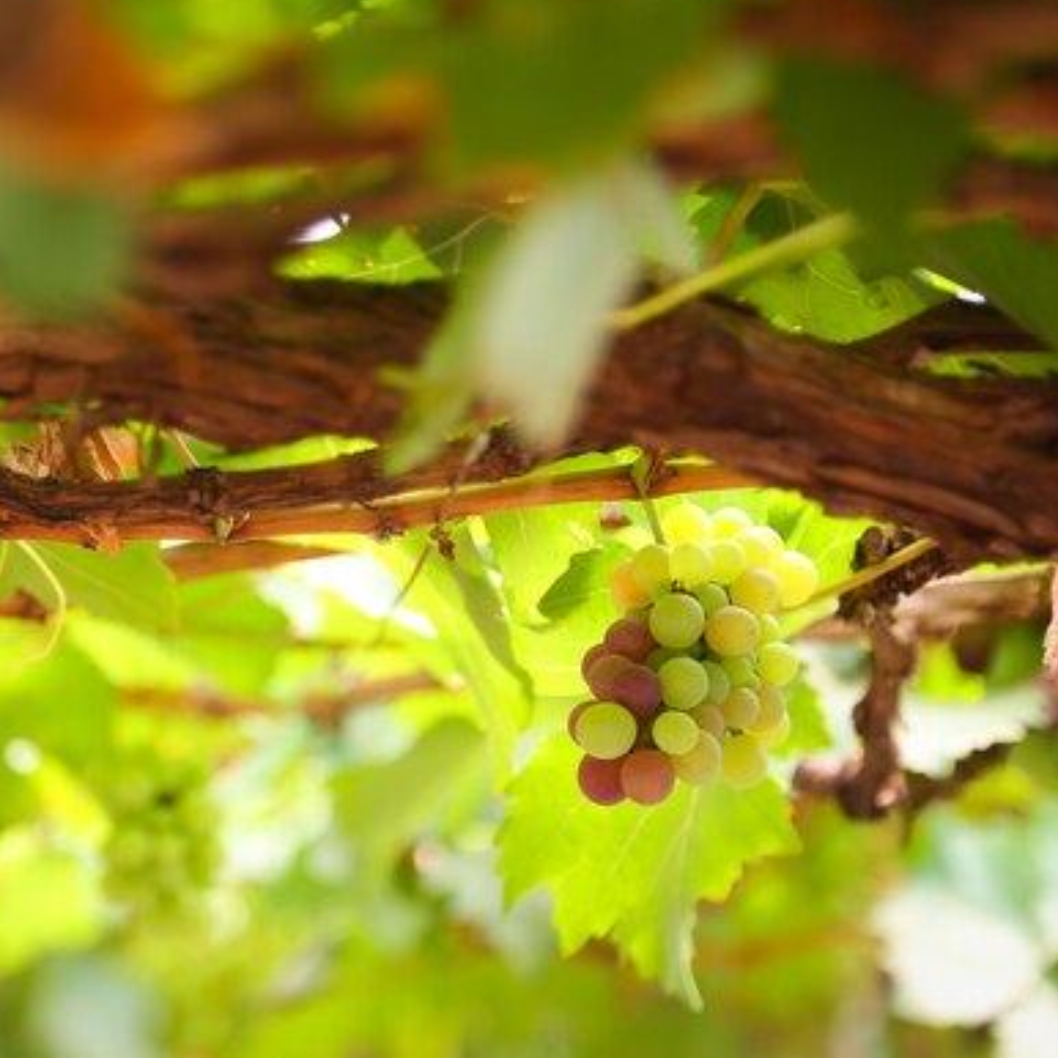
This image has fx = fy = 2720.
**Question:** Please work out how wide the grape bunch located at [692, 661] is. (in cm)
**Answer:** roughly 6.4 centimetres

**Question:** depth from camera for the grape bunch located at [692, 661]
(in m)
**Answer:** roughly 0.897 metres

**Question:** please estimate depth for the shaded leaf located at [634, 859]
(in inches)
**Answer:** roughly 42.0 inches

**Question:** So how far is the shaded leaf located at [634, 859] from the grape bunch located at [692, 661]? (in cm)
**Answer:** roughly 19.1 centimetres

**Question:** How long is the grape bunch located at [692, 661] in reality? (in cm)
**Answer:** roughly 10.4 centimetres

